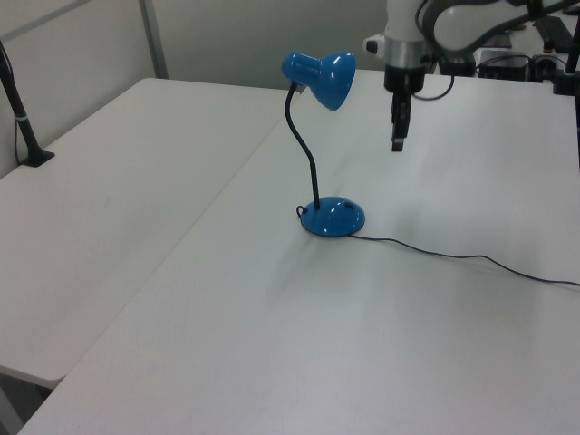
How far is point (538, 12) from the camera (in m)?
0.81
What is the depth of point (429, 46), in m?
0.98
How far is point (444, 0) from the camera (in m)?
0.84
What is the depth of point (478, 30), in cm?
83.3
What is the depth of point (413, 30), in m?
0.95
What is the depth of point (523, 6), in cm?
80.7
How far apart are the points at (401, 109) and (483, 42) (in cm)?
21.2
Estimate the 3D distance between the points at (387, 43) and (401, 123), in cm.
14.9
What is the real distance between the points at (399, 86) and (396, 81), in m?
0.01
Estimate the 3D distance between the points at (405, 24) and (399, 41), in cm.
2.9
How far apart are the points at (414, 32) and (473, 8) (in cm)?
14.2
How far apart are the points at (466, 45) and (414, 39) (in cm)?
12.7
